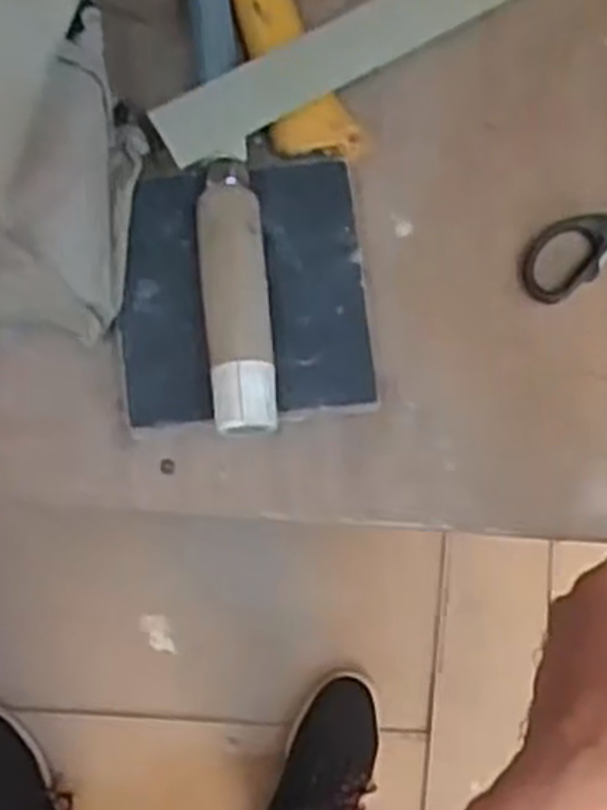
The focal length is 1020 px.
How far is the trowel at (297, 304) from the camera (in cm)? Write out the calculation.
Endpoints: (196, 168), (196, 423)
Real size: about 11.2 cm
Apparent size = 423 - 168 = 255 px
Depth = focal length * real size / apparent size = 1020 * 11.2 / 255 = 44.8 cm
